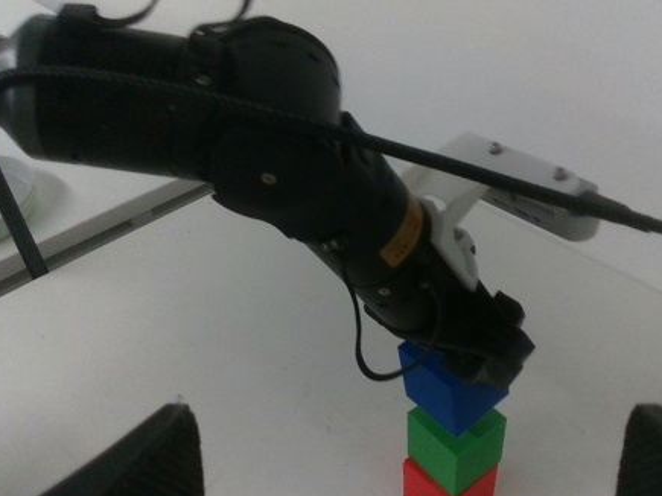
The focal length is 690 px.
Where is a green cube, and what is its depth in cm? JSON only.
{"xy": [455, 458], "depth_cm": 45.4}
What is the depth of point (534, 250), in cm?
80.1
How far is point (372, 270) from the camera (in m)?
0.318
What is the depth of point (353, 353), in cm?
67.8
